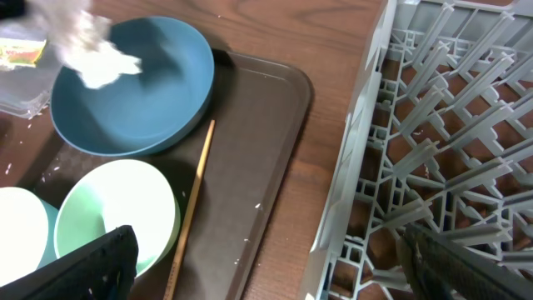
[request] what depth is the dishwasher rack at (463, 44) at
Report lengths in millimetres. No need to be exact.
[reply] 342
[request] Does the robot need to move its hand up or down, as its camera sees things, to point at the dishwasher rack?
[reply] up
[request] Sideways, where's the large brown serving tray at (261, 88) compared to the fingertips? Report lengths in millimetres. No need to be exact.
[reply] 5 left
[request] lateral offset of the wooden stick from the end effector's fingertips. Report lengths in millimetres. No need to be exact.
[reply] 89 left
[request] Sideways distance, fingertips to the dishwasher rack? Report lengths in millimetres. No need to be exact.
[reply] 253 right
[request] What's the range from the camera to the wooden stick? Report lengths in millimetres. No need to be exact.
[reply] 284
[request] Which one, up or down in the camera frame, makes the tool point straight at the wooden stick?
[reply] down
[request] Tell me the along-axis distance from the gripper's tips to the large brown serving tray. Report lengths in millimetres. No need to be exact.
[reply] 287
